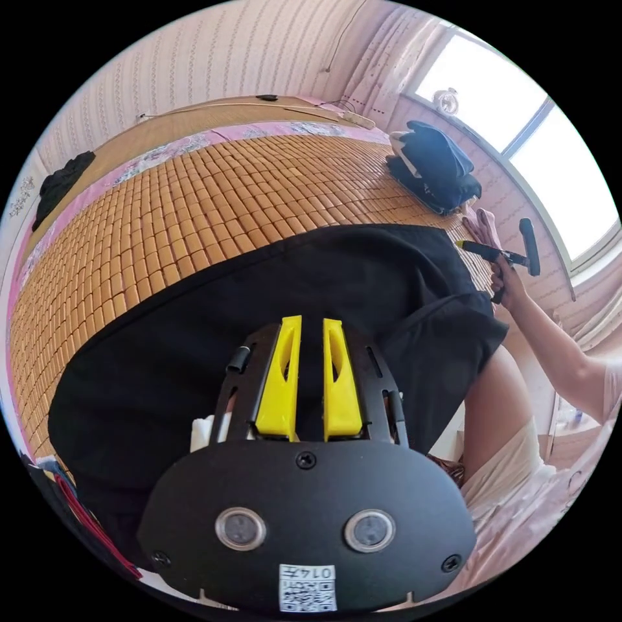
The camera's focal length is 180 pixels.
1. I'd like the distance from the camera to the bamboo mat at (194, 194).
320 millimetres
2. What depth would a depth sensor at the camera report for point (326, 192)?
414 millimetres
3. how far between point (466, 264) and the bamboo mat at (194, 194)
849 millimetres
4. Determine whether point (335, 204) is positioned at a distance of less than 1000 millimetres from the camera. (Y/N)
Y
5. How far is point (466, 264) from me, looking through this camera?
492 millimetres
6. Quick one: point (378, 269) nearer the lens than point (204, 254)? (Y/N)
N
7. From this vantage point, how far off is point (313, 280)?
306 millimetres
